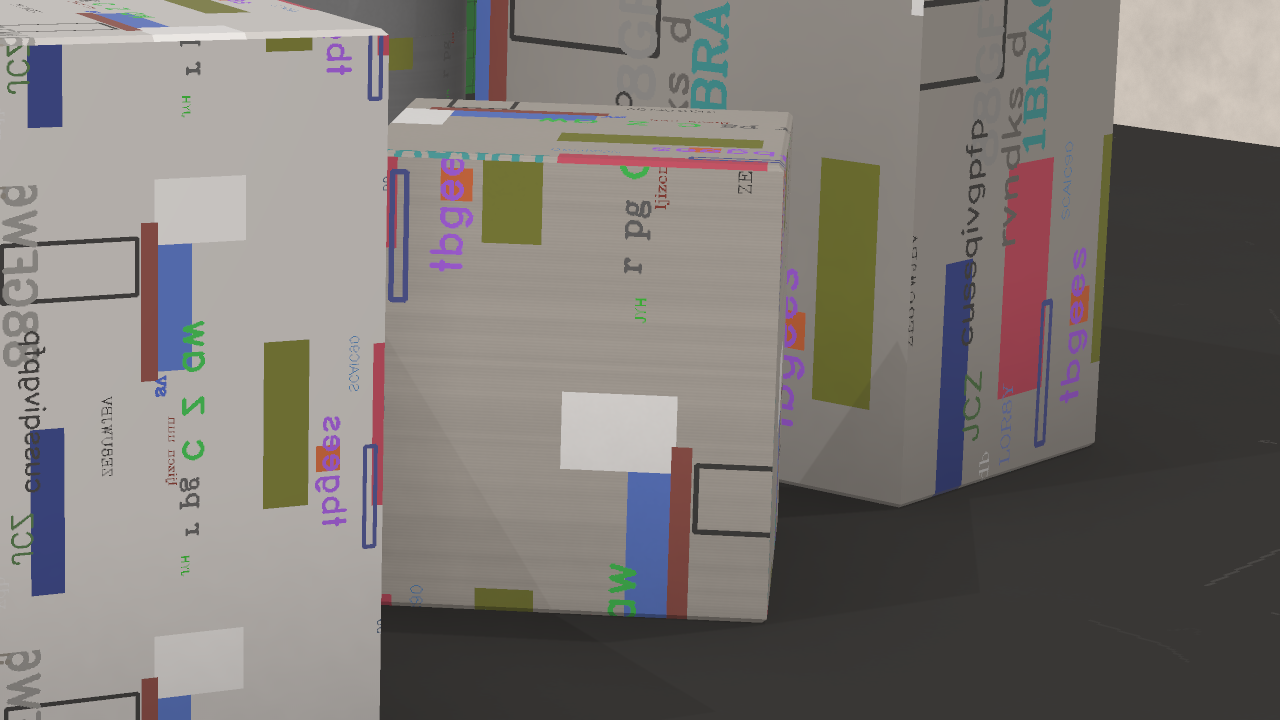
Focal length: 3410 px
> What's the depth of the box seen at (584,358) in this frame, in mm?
524 millimeters.
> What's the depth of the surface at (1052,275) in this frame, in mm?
633 millimeters.
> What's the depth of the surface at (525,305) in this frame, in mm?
523 millimeters.
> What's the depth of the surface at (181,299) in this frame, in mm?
435 millimeters.
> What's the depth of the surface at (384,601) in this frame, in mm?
534 millimeters.
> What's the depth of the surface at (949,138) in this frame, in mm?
598 millimeters.
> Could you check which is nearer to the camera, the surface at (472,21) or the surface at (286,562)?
The surface at (286,562).
